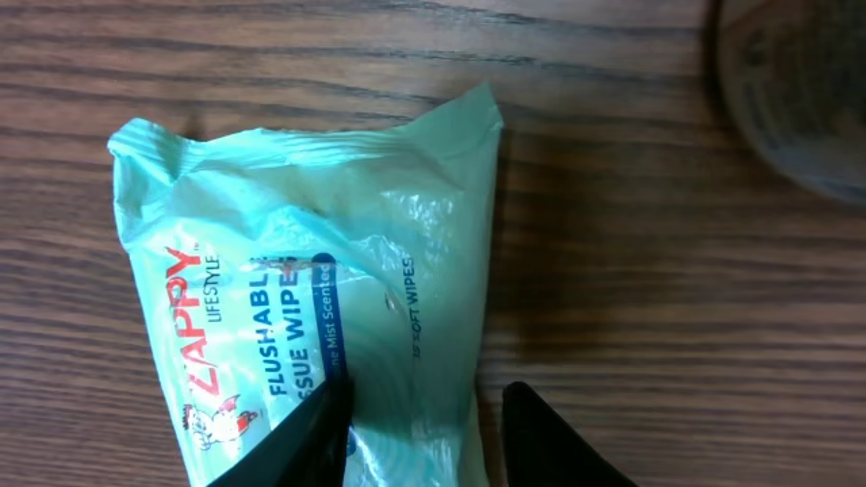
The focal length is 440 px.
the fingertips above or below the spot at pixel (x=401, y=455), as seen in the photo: Above.
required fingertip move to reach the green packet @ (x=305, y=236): Left 2.3 centimeters, up 3.8 centimeters and forward 0.4 centimeters.
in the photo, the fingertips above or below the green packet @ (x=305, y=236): Below.
